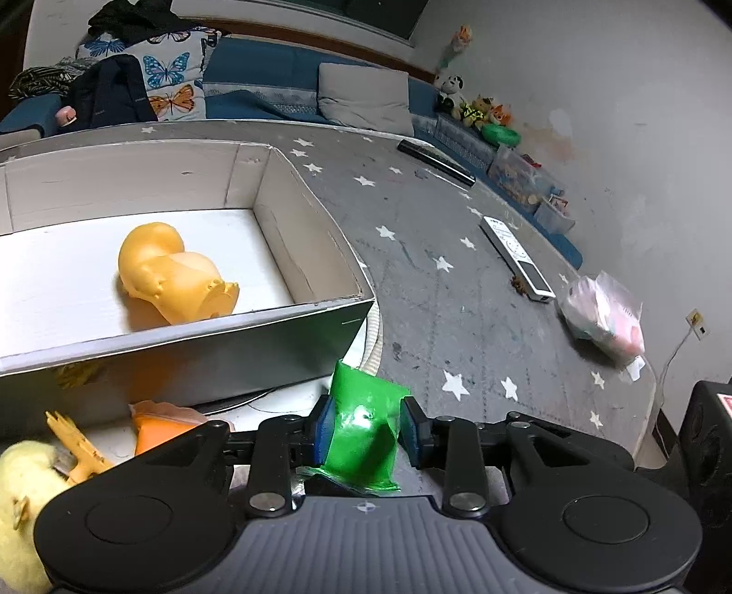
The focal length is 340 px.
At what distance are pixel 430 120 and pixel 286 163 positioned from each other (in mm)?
2271

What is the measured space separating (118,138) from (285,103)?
154.7cm

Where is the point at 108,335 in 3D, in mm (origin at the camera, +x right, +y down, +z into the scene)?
(-157, 20, 164)

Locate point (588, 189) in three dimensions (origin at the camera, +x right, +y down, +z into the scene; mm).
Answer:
(1334, -677, 1674)

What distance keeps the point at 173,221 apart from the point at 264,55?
170.9cm

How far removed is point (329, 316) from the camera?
0.534ft

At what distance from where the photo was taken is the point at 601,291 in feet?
1.123

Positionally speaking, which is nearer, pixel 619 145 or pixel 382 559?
pixel 382 559

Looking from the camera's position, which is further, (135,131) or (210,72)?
(210,72)

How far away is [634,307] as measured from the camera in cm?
34.7

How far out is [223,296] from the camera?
17.1 centimetres

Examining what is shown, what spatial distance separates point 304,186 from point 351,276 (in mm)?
95

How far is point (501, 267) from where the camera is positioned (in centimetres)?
41.5

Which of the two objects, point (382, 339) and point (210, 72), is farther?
point (210, 72)

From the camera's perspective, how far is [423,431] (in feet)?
0.357

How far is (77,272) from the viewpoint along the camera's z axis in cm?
18.1

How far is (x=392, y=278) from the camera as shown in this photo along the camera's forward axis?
0.309 m

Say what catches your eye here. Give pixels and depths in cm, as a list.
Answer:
- white remote (516,257): 42.0 cm
- white cardboard box (191,326): 12.2 cm
- black remote (435,160): 61.2 cm
- grey star-patterned cloth (458,282): 34.7 cm
- green packet (363,422): 15.4 cm
